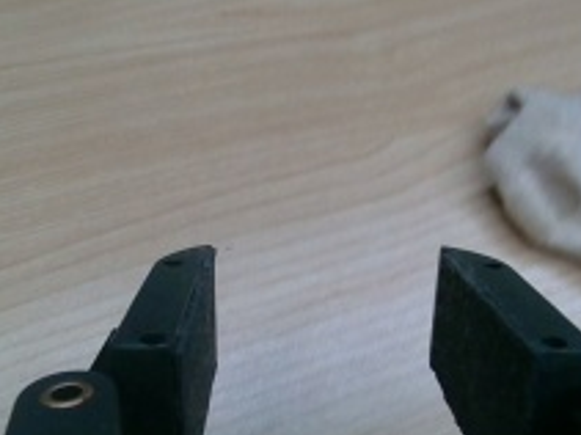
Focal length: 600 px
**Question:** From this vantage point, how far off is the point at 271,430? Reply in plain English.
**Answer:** 14.6 cm.

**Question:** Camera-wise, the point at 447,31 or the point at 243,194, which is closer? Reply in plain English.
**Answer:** Looks like the point at 243,194.

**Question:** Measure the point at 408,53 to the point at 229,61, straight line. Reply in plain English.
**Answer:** Just about 7.3 cm.

